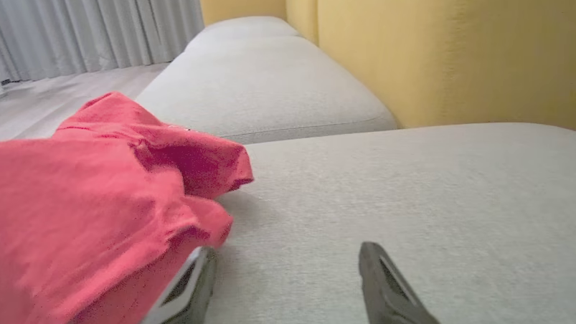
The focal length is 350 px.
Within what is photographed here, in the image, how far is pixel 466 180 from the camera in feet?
1.053

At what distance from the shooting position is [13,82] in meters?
3.525

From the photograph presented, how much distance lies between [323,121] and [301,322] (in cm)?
48.7

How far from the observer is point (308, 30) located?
173.0 centimetres

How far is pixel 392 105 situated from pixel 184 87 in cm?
44.5

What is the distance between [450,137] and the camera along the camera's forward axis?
424mm

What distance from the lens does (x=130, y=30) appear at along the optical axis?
3.546 m

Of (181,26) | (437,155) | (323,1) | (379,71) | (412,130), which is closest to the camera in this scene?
(437,155)

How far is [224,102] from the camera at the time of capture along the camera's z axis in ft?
2.312

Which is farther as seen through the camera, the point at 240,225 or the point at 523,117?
the point at 523,117

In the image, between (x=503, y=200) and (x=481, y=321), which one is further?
(x=503, y=200)

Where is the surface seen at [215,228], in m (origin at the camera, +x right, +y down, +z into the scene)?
(-0.044, 0.040, 0.209)

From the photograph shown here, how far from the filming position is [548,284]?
0.203 m

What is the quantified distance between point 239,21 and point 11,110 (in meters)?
1.709

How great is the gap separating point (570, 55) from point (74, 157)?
0.672 m

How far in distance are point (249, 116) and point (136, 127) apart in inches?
15.88

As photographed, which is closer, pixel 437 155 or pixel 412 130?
pixel 437 155

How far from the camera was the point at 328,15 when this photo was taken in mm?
1378

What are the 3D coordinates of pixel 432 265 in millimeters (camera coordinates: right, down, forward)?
(93, 66, 221)

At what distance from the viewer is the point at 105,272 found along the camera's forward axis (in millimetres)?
151

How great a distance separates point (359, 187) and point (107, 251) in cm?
21.6

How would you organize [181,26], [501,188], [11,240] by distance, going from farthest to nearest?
1. [181,26]
2. [501,188]
3. [11,240]

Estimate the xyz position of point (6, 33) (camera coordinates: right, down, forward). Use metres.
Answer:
(-2.601, -1.188, 3.422)
